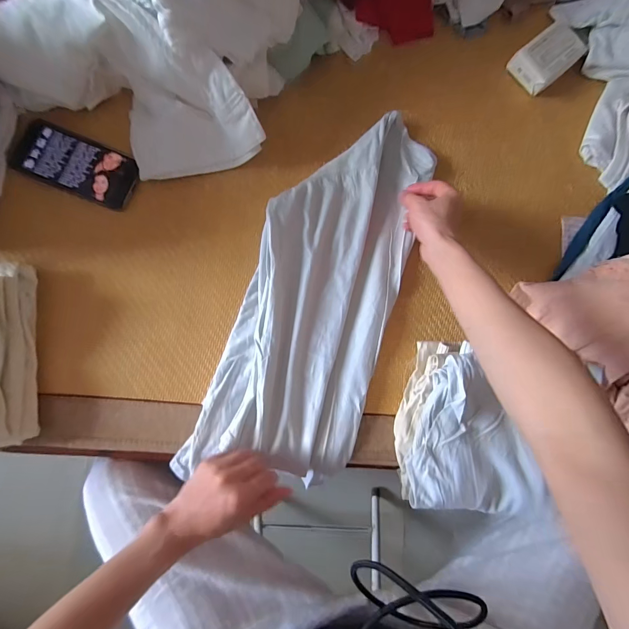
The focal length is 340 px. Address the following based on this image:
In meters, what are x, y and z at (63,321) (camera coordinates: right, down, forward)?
(-0.307, 0.008, 0.417)

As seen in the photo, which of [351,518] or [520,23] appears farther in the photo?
[351,518]

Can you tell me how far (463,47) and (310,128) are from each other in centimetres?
27.4

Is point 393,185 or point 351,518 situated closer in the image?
point 393,185

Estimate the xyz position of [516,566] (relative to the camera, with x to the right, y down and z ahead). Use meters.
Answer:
(0.253, 0.315, 0.425)

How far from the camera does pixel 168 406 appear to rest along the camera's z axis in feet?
1.36

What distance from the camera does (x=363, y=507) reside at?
0.85 m

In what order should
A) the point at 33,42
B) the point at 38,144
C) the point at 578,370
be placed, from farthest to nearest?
the point at 38,144 > the point at 33,42 > the point at 578,370

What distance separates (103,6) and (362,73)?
0.32 m

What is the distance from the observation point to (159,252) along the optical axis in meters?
0.44

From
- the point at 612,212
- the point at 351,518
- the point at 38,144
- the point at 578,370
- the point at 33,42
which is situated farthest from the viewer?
the point at 351,518

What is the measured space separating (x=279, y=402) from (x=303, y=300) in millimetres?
129

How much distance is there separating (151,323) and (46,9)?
0.34 meters

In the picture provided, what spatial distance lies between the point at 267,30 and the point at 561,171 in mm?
458

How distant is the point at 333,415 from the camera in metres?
0.43

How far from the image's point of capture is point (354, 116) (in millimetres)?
484

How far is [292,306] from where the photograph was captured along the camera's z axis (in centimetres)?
43.1

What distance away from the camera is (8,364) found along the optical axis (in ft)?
1.22

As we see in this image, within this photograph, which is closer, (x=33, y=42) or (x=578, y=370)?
(x=578, y=370)

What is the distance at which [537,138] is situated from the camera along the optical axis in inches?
20.33

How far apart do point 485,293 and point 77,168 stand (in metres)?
0.50

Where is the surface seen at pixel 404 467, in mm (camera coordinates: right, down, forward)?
(110, 188, 418)

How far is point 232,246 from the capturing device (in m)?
0.45
